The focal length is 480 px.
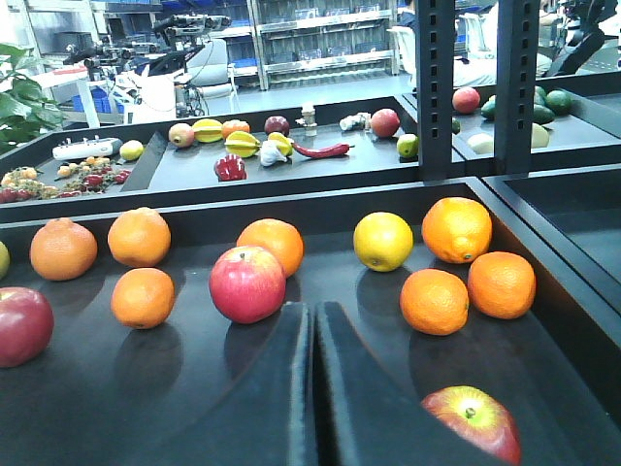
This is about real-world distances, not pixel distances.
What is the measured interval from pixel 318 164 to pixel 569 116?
72.7 cm

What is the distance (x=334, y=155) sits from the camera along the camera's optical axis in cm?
124.0

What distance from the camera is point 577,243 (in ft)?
2.312

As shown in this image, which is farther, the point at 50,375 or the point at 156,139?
the point at 156,139

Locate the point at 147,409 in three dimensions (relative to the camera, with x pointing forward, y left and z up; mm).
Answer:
(489, 162, -192)

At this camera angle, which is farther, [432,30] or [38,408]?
[432,30]

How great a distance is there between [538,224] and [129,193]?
674 millimetres

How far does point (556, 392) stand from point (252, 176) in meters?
0.834

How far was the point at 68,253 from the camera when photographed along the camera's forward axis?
722 mm

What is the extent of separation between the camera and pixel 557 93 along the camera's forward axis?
1350mm

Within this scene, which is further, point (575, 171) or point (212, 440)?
point (575, 171)

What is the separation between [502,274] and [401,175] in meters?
0.385

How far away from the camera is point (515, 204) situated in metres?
0.689

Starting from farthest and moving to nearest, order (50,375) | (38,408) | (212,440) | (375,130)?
1. (375,130)
2. (50,375)
3. (38,408)
4. (212,440)

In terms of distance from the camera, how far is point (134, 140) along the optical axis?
143.5 cm

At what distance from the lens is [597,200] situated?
30.99 inches

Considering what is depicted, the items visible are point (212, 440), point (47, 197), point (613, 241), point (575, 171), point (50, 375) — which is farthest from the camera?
point (47, 197)

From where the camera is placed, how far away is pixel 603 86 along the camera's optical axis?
1.501 m

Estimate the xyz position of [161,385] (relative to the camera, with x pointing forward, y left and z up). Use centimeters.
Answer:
(51.2, 15.6, -17.7)

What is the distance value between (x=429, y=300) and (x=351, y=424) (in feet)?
1.521

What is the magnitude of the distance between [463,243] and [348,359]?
1.916 feet

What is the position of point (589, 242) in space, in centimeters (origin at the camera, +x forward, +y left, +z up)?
(70.4, -40.9, -3.4)

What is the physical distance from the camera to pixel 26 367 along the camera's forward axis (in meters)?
0.565
